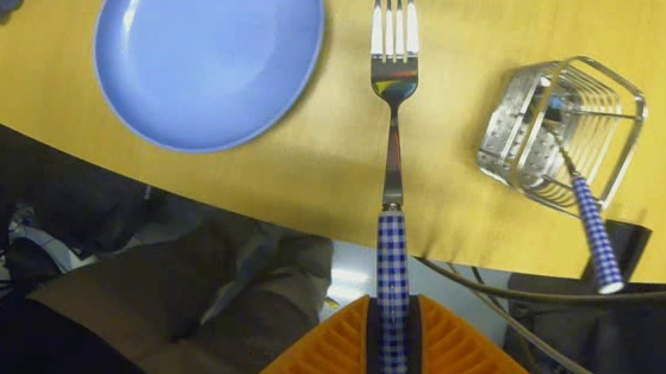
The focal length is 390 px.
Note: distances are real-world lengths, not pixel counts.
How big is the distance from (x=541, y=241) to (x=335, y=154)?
206 millimetres

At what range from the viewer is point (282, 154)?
0.317 m

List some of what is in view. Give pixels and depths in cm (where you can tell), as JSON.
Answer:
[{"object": "blue-and-white checked handle", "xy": [394, 263], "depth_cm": 14.2}, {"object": "round blue plate", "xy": [209, 35], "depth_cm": 29.4}, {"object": "clear wire cutlery holder", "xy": [566, 130]}]

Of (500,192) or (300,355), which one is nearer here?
(300,355)

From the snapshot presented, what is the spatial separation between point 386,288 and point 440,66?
224 millimetres

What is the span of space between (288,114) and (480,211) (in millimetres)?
185

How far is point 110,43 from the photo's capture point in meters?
0.287

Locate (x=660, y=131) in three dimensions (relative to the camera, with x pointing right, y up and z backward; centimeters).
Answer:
(31.4, 5.4, -27.7)

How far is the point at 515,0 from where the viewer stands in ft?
0.876

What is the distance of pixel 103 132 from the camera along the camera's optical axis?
32.9 centimetres

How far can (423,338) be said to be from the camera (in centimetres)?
11.0

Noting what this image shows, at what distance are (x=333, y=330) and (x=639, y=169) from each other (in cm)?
34.1

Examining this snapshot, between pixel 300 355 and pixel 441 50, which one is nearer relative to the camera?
pixel 300 355

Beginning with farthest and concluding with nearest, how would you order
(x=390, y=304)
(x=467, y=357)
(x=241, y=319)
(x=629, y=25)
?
(x=241, y=319) → (x=629, y=25) → (x=390, y=304) → (x=467, y=357)

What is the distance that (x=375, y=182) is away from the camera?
0.314m

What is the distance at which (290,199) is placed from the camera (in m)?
0.327

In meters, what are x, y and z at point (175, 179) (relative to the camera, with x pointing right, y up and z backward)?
(-0.142, 0.005, -0.333)

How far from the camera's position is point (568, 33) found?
0.268 m
